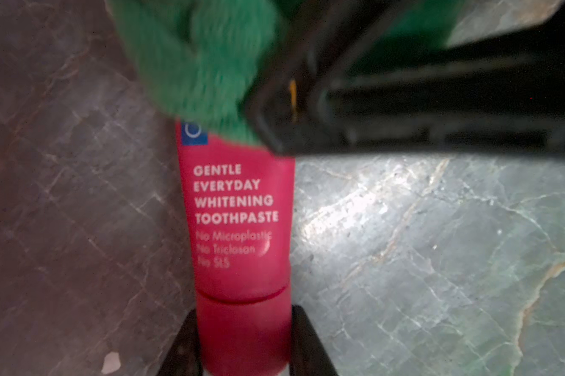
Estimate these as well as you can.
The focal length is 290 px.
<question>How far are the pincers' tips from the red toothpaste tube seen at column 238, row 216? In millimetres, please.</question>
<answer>~44 mm</answer>
